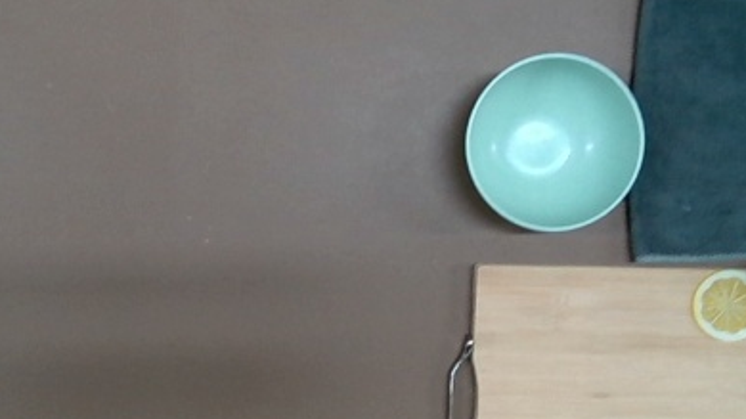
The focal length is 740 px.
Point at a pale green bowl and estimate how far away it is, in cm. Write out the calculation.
Pixel: (557, 127)
Edges: (465, 142), (643, 142)
Span in the image = 643 - 465 = 178 px
True span ≈ 13.3 cm
Distance from the camera = focal length * true span / span in the image = 740 * 13.3 / 178 = 55.3 cm
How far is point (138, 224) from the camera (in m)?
0.628
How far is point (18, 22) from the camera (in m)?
0.620
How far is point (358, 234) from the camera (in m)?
0.619
